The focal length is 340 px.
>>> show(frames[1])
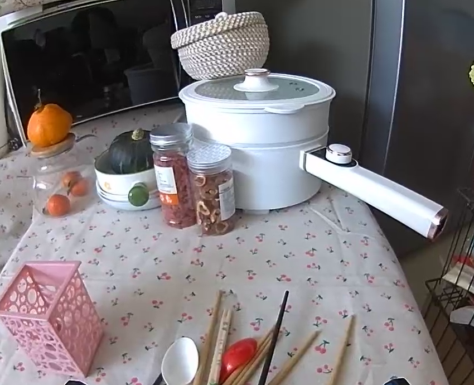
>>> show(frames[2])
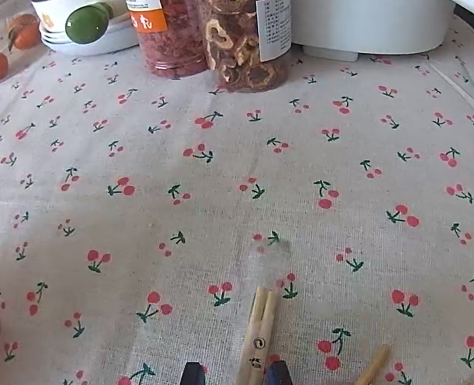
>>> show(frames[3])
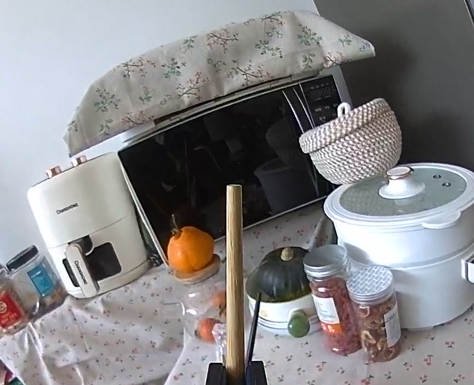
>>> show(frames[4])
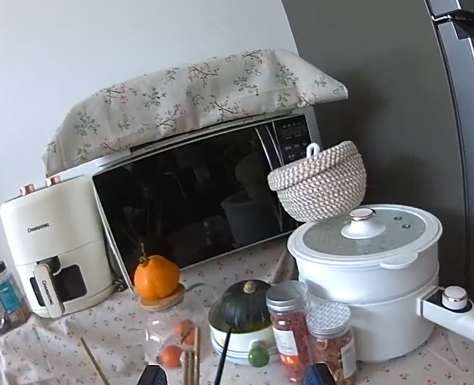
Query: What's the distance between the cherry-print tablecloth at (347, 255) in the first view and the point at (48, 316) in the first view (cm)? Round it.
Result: approx. 37 cm
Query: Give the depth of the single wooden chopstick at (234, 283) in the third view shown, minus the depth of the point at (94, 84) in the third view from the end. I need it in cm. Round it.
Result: -13 cm
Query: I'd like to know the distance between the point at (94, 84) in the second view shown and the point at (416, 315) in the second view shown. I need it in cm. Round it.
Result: approx. 27 cm
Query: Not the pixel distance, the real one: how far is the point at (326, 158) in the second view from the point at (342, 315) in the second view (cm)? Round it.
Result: approx. 9 cm
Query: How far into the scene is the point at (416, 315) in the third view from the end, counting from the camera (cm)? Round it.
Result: approx. 13 cm
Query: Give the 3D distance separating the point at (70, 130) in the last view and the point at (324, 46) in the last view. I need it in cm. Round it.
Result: approx. 66 cm
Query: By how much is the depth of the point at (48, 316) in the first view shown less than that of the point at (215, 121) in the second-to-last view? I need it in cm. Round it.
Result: 40 cm
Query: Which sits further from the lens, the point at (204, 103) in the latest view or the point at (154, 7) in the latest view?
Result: the point at (154, 7) in the latest view
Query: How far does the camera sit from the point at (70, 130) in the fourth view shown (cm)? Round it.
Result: approx. 56 cm
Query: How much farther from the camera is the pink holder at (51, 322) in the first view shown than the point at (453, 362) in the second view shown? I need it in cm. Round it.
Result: 13 cm
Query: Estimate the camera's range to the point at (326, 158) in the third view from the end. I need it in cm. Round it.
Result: approx. 19 cm
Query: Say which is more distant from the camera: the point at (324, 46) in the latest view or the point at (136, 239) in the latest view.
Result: the point at (324, 46) in the latest view
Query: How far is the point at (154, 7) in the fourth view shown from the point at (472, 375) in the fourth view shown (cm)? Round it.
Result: approx. 113 cm
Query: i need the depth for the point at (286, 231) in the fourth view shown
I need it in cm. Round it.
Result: approx. 73 cm
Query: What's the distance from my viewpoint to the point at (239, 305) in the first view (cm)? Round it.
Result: approx. 37 cm
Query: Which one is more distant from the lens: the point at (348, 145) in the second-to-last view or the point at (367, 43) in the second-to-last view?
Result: the point at (367, 43) in the second-to-last view
